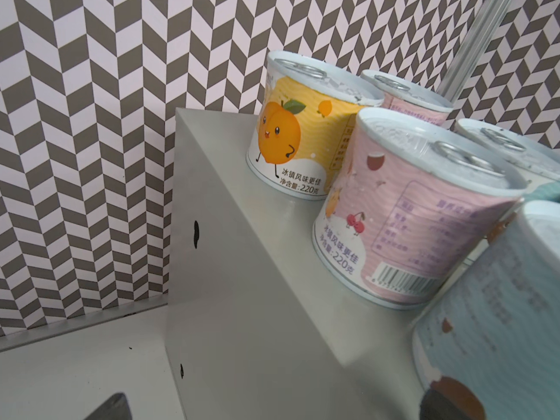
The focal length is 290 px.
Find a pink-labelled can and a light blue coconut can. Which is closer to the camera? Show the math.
Pink-labelled can: pixel (422, 192), depth ~ 10.6 cm
Light blue coconut can: pixel (531, 343), depth ~ 8.4 cm
Comparison: 8.4 < 10.6
Closer: light blue coconut can
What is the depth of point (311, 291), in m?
0.131
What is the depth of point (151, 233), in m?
0.453
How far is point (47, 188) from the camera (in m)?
0.336
